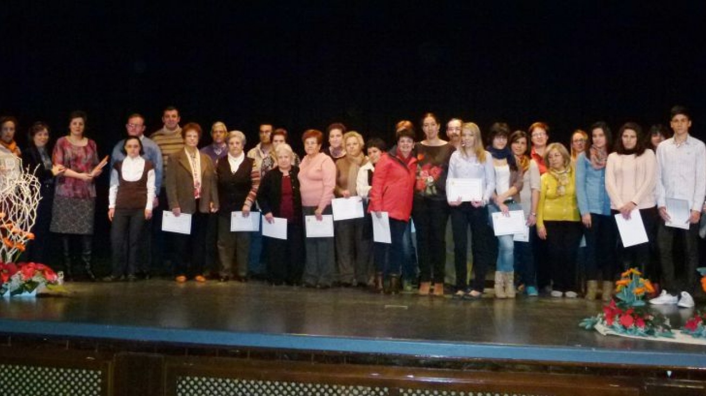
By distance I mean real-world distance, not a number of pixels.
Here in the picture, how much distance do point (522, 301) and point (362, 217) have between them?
1451mm

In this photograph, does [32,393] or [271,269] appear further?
[271,269]

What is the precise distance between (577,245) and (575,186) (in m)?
0.46

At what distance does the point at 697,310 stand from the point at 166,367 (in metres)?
3.54

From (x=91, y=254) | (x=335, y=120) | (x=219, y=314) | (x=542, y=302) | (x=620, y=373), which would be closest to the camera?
(x=620, y=373)

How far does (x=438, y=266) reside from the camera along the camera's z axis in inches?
211

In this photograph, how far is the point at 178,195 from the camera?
19.7 feet

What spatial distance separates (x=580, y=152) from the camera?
5.58m

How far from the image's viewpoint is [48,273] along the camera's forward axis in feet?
16.3

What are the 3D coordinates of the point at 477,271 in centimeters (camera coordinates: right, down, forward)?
(93, 55, 531)

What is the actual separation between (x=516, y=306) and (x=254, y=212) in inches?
91.8

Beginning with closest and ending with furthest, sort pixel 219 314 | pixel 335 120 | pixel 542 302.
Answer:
1. pixel 219 314
2. pixel 542 302
3. pixel 335 120

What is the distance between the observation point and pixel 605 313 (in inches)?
151

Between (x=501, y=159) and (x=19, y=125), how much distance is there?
5.26 metres

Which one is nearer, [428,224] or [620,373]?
[620,373]

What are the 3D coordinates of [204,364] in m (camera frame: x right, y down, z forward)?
(-0.69, 0.78, 3.31)

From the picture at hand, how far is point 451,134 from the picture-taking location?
18.7 feet

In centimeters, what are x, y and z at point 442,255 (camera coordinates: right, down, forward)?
(67, 43, 534)

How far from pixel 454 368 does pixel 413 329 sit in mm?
493

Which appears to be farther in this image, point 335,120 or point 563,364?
point 335,120

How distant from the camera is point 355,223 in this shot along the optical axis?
5.84 m

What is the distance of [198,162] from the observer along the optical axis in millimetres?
6066

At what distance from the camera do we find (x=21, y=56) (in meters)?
7.74
